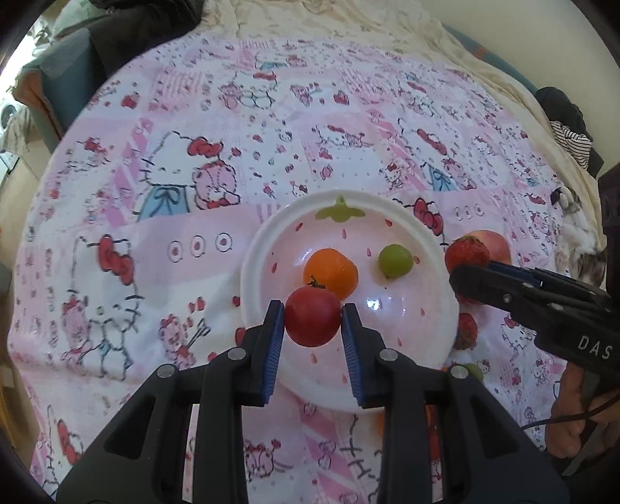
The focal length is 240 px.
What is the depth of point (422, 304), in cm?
21.3
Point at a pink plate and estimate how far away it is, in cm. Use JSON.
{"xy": [414, 310], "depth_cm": 21.1}
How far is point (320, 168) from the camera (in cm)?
24.4
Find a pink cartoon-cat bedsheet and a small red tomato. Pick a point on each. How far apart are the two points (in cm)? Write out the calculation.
Pink cartoon-cat bedsheet: pixel (207, 133), depth ≈ 24.1 cm
Small red tomato: pixel (313, 308), depth ≈ 11.4 cm
Offset in the image plane ≈ 20.7 cm
Depth offset = 24.1 - 11.4 = 12.7 cm
Distance = √(offset in the image plane² + depth offset²) = √(20.7² + 12.7²) = 24.3 cm
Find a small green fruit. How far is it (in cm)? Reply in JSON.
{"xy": [395, 258], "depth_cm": 20.8}
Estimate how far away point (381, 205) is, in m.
0.23
